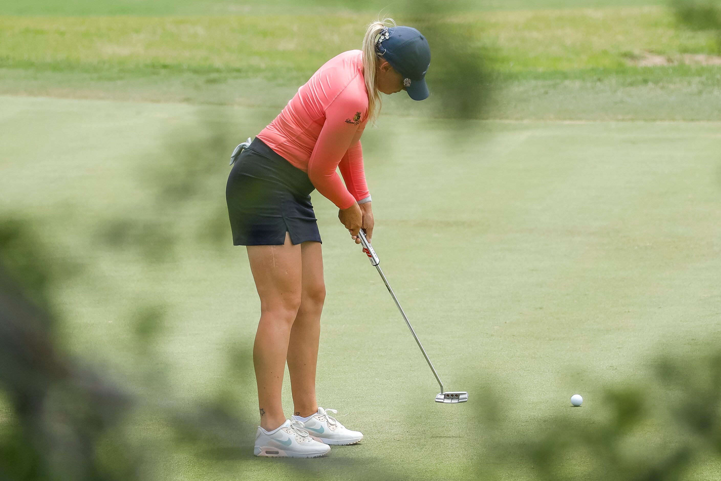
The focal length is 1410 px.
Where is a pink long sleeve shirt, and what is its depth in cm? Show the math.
Location: (326, 129)
Edges: (324, 194), (331, 58)
Size in the image = sqrt((331 - 324)^2 + (194 - 58)^2) = 136 px
Physical size ≈ 45.3 cm
Depth = focal length * physical size / size in the image = 1410 * 45.3 / 136 = 469.7 cm
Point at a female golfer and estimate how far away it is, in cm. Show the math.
Location: (294, 223)
Edges: (261, 453), (373, 24)
Size in the image = sqrt((373 - 261)^2 + (453 - 24)^2) = 443 px
Physical size ≈ 151.0 cm
Depth = focal length * physical size / size in the image = 1410 * 151.0 / 443 = 480.6 cm
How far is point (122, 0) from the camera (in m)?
2.463
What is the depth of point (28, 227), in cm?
257.7
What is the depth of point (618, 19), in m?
2.485
